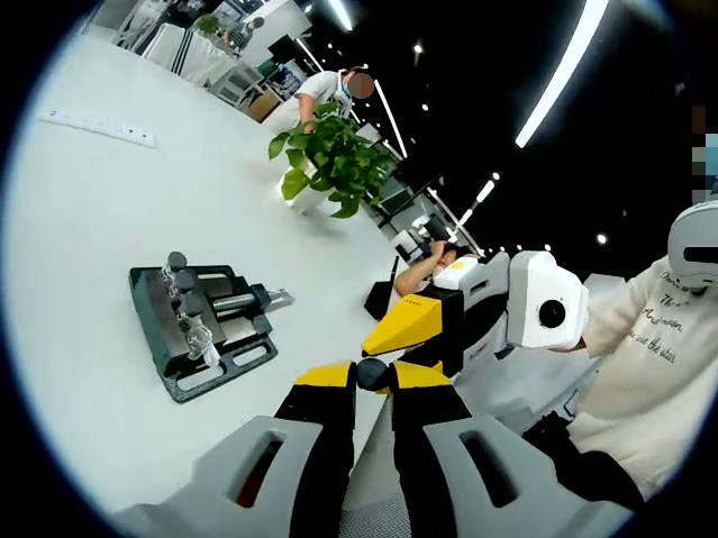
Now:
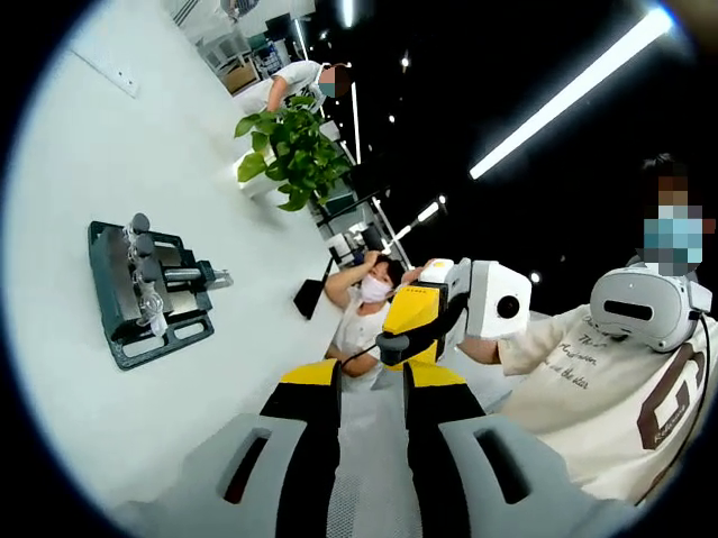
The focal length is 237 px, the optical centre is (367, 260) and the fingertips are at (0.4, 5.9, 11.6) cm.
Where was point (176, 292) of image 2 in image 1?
[229, 320]
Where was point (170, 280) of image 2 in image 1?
[220, 310]
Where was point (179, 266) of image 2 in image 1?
[230, 294]
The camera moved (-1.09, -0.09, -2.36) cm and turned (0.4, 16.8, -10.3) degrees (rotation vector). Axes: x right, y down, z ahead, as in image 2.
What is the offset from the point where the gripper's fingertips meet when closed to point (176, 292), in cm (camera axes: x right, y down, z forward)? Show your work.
Match in image 1: (229, 320)
Lens distortion: too large to triangulate
Depth by eye ≈ 18.7 cm
Right of the camera ≈ -19.9 cm
Down from the camera ≈ 3.4 cm
From the fingertips = (right, down, depth) − fingertips = (-19.9, 3.4, 18.7) − (0.4, 5.9, 11.6) = (-20.3, -2.5, 7.1) cm
Between the fingers? no
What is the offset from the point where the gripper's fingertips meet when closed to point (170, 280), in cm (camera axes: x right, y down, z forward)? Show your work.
Match in image 1: (220, 310)
Lens distortion: too large to triangulate
Depth by eye ≈ 17.3 cm
Right of the camera ≈ -19.4 cm
Down from the camera ≈ 2.0 cm
From the fingertips = (right, down, depth) − fingertips = (-19.4, 2.0, 17.3) − (0.4, 5.9, 11.6) = (-19.8, -3.9, 5.7) cm
Between the fingers? no
